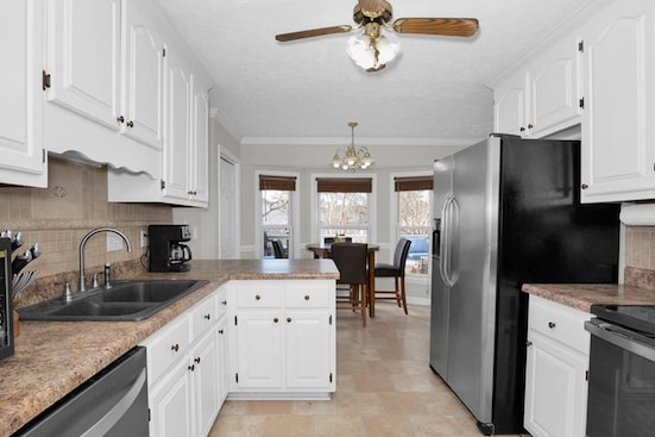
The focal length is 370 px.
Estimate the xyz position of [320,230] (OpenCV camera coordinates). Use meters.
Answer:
(-0.12, 0.18, 5.64)

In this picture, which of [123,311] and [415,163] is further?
[415,163]

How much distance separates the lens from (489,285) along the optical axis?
2.13m

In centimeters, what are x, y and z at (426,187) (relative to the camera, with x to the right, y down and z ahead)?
(142, -44, 544)

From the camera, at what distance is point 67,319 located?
4.11ft

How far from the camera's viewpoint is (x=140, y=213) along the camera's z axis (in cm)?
251

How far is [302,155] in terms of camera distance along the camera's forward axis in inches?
205

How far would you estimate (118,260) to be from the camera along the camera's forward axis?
219cm

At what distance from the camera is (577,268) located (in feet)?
7.04

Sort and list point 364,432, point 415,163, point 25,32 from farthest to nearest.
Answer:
1. point 415,163
2. point 364,432
3. point 25,32

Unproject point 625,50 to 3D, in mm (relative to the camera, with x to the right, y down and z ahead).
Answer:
(1423, -800, 1856)

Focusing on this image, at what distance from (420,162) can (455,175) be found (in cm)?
282

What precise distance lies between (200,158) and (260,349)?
55.8 inches

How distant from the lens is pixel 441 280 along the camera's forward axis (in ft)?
9.05

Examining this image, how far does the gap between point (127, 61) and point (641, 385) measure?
242cm

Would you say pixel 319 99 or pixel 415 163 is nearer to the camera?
pixel 319 99

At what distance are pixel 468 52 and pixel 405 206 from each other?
3170mm

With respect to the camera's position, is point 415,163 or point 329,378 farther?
point 415,163

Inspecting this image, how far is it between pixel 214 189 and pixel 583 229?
3107 mm

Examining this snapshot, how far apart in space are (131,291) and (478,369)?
2030 mm

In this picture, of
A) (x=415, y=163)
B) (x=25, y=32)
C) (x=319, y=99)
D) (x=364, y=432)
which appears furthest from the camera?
(x=415, y=163)

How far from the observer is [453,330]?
2547 millimetres

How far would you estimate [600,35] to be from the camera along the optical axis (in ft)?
6.62
